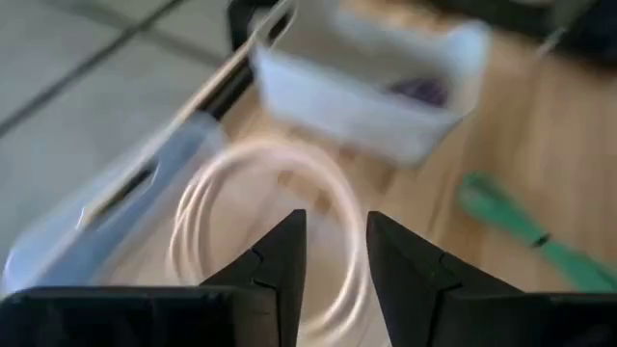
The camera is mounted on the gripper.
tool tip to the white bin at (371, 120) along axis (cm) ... 17.2
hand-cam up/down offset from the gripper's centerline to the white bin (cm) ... 0.9 up
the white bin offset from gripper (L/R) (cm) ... 4.1 to the right
